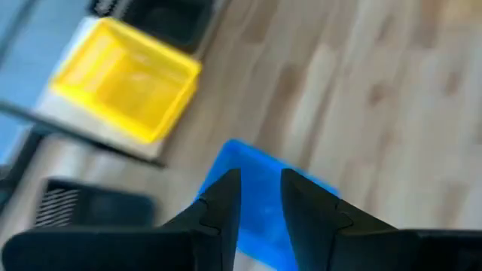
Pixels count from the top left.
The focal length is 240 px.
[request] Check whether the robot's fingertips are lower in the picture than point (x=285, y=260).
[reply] no
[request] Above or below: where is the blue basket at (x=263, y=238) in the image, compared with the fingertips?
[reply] below
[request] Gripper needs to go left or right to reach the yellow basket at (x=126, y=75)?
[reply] left
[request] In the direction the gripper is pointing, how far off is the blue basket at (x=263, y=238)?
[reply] 17.8 cm
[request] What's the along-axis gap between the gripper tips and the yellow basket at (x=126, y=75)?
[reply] 31.3 cm
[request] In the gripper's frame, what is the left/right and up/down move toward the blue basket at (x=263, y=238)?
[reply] right by 1.9 cm, down by 19.5 cm
